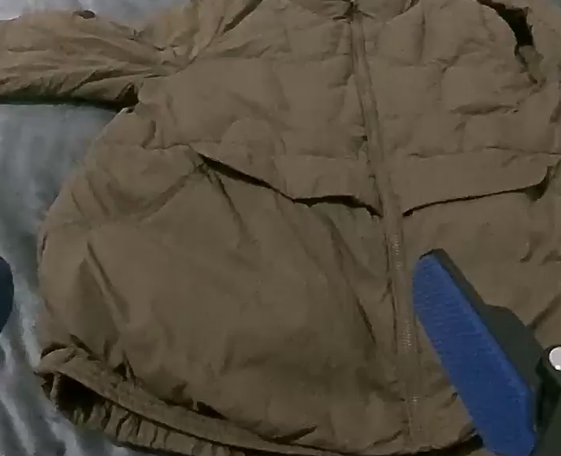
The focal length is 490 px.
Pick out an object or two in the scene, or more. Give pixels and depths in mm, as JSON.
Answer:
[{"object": "jacket", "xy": [335, 186], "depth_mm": 375}]

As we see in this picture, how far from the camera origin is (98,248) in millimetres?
286

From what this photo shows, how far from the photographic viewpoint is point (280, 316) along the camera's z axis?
0.287 meters

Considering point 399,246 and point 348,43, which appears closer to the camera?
point 399,246

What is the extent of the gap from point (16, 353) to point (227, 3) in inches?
18.48

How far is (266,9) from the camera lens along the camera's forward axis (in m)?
0.562

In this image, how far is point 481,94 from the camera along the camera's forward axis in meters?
0.473

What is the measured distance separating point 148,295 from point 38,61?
0.333 meters

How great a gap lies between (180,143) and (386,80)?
243 millimetres

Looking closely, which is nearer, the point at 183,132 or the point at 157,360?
the point at 157,360

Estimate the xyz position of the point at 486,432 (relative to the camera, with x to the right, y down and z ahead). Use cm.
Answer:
(4.4, 4.5, 9.0)

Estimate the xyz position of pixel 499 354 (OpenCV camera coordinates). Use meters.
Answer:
(0.044, 0.027, 0.089)

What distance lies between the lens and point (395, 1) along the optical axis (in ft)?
1.901

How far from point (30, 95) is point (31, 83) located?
0.047 ft

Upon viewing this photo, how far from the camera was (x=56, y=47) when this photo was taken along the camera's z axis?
0.463 m

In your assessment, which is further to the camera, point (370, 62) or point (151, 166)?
point (370, 62)

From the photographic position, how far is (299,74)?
1.573ft

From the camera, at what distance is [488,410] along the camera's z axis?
0.091m
